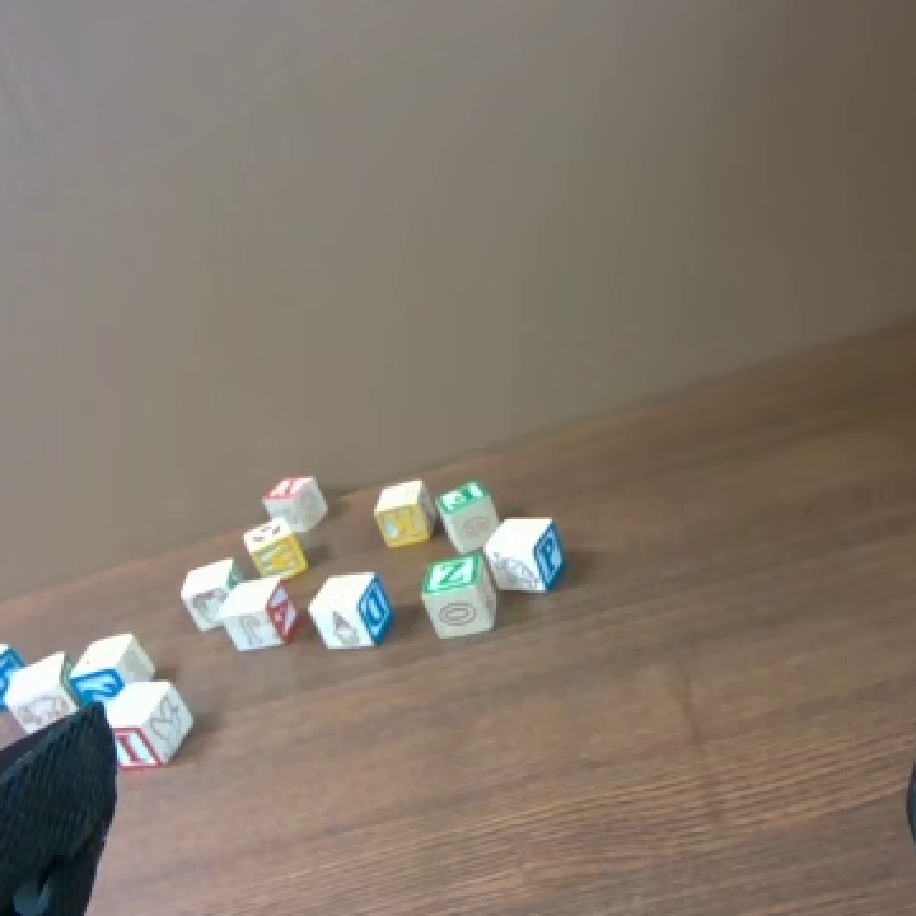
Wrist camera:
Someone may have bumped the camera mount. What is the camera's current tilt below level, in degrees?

~23°

